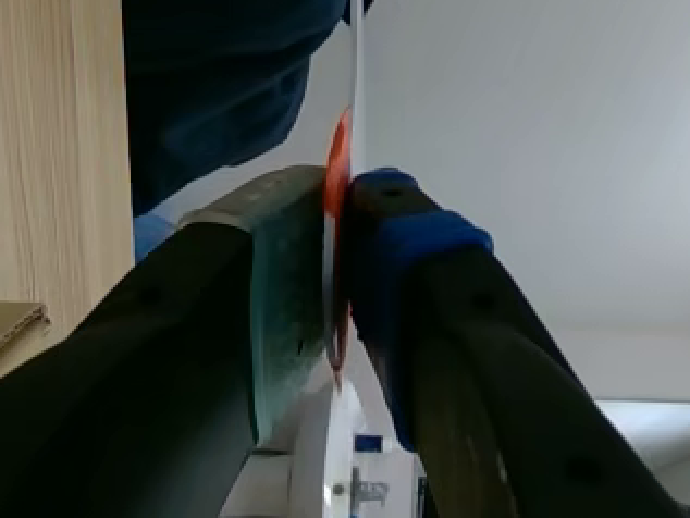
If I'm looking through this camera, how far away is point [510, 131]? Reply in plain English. From the look of it, point [510, 131] is 1.58 metres from the camera.
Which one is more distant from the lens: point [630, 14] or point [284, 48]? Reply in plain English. Depth comparison of point [630, 14] and point [284, 48]: the farther is point [630, 14].
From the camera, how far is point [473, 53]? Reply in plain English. Point [473, 53] lies at roughly 1.38 metres from the camera.
